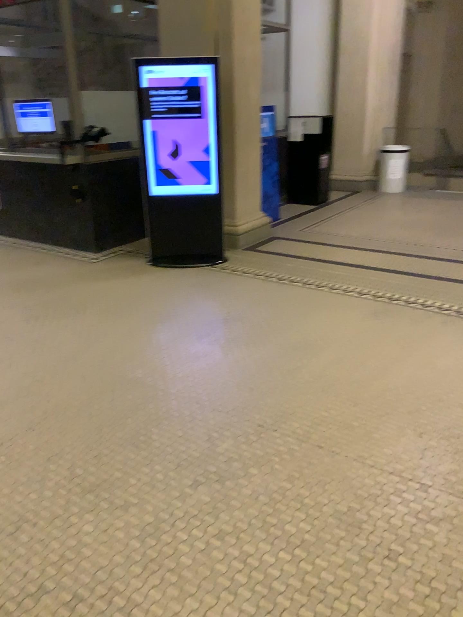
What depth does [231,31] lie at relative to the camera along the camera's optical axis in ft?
16.1

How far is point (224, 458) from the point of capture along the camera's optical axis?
88.7 inches

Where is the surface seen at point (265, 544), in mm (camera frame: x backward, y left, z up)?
(-1798, -122, -854)

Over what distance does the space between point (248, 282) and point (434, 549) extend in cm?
293

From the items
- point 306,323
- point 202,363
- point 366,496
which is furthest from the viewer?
point 306,323

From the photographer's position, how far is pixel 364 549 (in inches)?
70.0

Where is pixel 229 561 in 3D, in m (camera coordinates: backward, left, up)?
(-1.74, 0.00, -0.88)

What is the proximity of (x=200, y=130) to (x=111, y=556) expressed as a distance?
3.79 m

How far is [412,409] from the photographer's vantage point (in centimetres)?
259

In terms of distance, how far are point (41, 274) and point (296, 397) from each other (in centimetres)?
303

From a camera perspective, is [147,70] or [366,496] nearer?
[366,496]

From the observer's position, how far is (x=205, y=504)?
1990mm

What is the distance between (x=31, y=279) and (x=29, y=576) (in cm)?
333

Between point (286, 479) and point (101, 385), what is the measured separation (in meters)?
1.25

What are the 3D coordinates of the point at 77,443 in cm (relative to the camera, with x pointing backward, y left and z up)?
(-237, 71, -66)

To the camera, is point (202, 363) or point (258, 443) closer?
point (258, 443)

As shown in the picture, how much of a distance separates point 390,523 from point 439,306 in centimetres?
232

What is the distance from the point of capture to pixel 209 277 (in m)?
4.60

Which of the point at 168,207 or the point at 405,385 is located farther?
the point at 168,207

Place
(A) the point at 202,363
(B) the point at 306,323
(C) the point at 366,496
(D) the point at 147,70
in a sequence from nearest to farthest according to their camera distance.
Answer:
(C) the point at 366,496 < (A) the point at 202,363 < (B) the point at 306,323 < (D) the point at 147,70

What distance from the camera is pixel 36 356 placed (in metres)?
3.22

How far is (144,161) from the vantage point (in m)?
4.79

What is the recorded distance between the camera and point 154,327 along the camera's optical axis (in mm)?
3598
